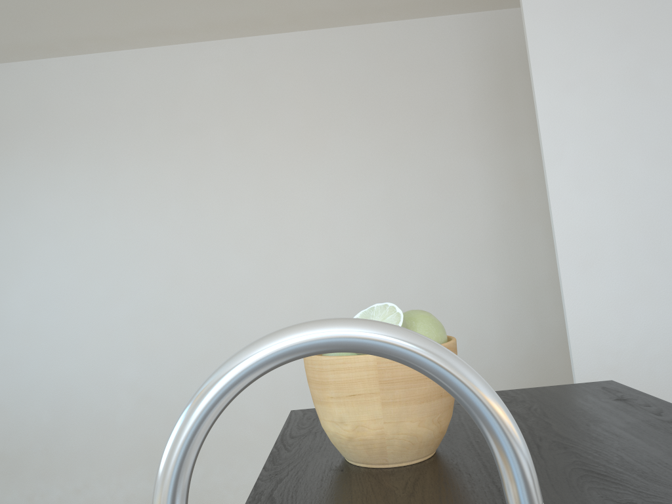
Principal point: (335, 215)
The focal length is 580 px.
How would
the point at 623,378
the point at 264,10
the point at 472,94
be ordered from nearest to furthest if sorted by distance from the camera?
the point at 623,378 → the point at 264,10 → the point at 472,94

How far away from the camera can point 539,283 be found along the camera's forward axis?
3296mm

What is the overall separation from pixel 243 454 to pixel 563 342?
190 centimetres

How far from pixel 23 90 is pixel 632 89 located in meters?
3.31

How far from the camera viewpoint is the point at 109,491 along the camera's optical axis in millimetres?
3243

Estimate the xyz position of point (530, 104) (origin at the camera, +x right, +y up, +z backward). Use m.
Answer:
(1.14, 0.65, -3.41)

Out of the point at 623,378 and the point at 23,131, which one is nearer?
the point at 623,378

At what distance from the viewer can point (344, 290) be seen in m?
3.33

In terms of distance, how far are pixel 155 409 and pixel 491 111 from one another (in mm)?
2589

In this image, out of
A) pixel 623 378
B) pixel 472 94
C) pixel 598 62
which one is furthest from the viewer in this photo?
pixel 472 94

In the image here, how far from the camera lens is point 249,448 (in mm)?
3246

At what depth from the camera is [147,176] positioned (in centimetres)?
344

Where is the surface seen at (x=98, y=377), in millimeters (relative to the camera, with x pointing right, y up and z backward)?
(-1358, -923, -3317)

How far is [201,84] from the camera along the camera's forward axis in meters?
3.49

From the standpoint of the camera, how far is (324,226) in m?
3.37

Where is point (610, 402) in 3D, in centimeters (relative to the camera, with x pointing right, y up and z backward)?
(43, -30, -92)

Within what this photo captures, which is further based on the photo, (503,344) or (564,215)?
(503,344)

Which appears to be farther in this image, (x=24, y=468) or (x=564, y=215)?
(x=24, y=468)

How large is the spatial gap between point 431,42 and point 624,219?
73.8 inches

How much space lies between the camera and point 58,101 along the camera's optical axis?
3.51 meters

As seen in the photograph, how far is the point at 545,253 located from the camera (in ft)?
10.9

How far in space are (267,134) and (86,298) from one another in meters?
1.42

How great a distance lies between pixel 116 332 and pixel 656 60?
9.78 feet
